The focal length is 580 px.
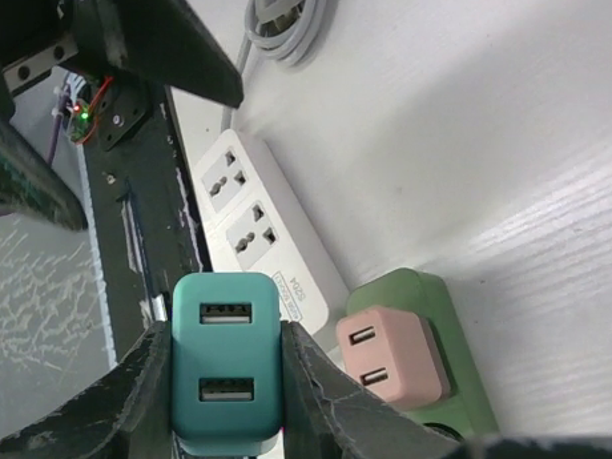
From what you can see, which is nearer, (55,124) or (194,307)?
(194,307)

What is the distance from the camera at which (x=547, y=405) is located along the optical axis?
26.8cm

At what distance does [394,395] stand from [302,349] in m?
0.123

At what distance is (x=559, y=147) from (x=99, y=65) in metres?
0.402

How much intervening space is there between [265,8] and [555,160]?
0.206 metres

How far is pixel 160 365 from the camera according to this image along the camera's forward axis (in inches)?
4.21

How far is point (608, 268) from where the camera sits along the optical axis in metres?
0.266

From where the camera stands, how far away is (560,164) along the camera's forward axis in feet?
0.944

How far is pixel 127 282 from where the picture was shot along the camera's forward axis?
46.9 centimetres

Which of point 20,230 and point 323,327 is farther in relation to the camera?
point 20,230

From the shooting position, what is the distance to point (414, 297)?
284mm

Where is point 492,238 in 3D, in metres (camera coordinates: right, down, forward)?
(0.091, 0.005, 0.299)

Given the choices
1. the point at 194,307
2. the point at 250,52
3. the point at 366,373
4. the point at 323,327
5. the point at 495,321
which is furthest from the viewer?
the point at 250,52

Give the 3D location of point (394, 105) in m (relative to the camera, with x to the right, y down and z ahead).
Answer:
(0.050, -0.072, 0.349)

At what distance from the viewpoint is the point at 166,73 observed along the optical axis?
0.240 meters

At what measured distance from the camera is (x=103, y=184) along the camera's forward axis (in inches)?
20.48

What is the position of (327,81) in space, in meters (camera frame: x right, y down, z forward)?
(0.013, -0.095, 0.384)

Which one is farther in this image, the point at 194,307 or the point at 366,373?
the point at 366,373

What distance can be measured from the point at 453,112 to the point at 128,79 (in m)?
0.311

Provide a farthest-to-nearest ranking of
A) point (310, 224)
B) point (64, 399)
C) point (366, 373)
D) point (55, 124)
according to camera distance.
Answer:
point (55, 124) → point (64, 399) → point (310, 224) → point (366, 373)

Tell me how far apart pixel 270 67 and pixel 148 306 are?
20.4 cm

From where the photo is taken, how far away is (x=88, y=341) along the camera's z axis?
1.603 feet

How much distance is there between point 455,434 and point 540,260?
91 millimetres
